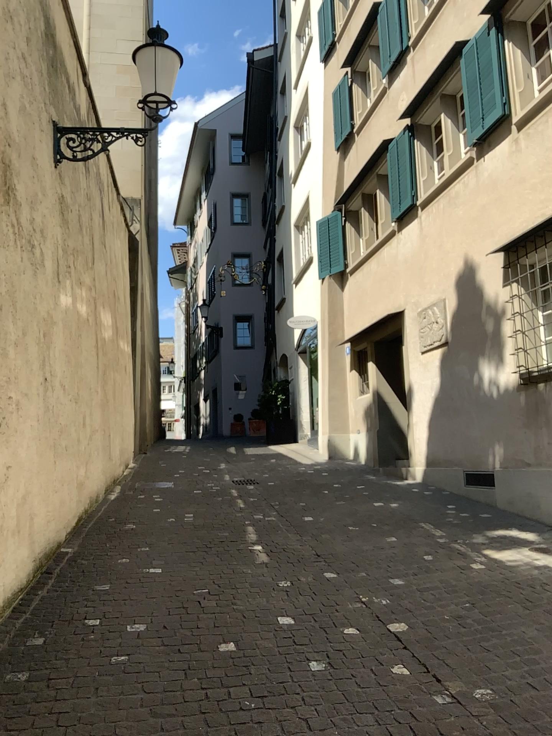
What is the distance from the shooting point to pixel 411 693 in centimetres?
289

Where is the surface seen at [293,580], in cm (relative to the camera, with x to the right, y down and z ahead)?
(12, 154, 441)

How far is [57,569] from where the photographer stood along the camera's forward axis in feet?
14.7

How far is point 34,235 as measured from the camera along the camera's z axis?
4520mm

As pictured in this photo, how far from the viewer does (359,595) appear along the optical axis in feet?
13.6

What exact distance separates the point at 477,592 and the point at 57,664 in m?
2.67

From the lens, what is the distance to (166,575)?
4473 mm

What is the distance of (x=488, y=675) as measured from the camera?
305 cm

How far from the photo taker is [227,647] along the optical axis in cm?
332

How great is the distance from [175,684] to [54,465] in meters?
2.28

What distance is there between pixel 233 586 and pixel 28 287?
255 cm

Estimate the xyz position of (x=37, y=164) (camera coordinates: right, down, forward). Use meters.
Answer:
(-1.82, -1.54, 4.69)

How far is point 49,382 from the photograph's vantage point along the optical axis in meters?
4.70

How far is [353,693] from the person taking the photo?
9.46 feet

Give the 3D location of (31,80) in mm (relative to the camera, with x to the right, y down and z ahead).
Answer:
(-1902, -2211, 4773)
